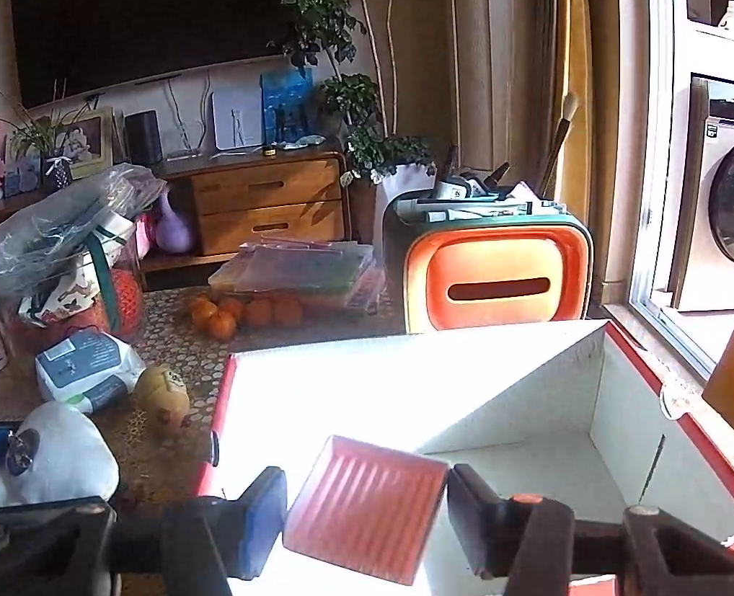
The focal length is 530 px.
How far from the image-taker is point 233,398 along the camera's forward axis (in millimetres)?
338

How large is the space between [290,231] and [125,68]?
0.933m

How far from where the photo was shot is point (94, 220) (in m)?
0.550

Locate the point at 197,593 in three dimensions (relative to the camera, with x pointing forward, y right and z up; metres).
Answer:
(0.060, -0.023, -0.038)

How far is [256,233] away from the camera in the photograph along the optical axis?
1828mm

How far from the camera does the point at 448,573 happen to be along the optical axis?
303 millimetres

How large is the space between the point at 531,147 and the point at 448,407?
1.442 metres

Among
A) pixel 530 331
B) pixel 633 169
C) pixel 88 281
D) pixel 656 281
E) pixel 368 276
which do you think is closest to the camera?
pixel 530 331

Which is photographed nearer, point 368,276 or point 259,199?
point 368,276

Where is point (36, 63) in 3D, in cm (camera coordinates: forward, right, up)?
(170.1, -130.3, 96.9)

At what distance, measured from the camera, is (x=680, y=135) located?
4.681ft

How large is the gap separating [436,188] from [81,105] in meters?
1.926

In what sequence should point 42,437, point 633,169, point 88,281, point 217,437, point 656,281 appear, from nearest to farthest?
point 42,437 → point 217,437 → point 88,281 → point 633,169 → point 656,281

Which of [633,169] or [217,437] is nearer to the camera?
[217,437]

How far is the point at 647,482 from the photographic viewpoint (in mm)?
305

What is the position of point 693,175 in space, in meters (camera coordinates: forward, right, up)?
(1.464, 1.036, 0.417)

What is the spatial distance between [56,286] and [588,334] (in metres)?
0.544

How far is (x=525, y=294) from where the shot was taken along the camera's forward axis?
501 mm

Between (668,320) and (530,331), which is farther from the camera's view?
(668,320)

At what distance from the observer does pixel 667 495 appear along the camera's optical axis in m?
0.278

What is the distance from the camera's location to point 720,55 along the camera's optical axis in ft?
4.376

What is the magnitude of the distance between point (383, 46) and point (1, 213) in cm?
157.5

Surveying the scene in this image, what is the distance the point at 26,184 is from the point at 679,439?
238.5 cm
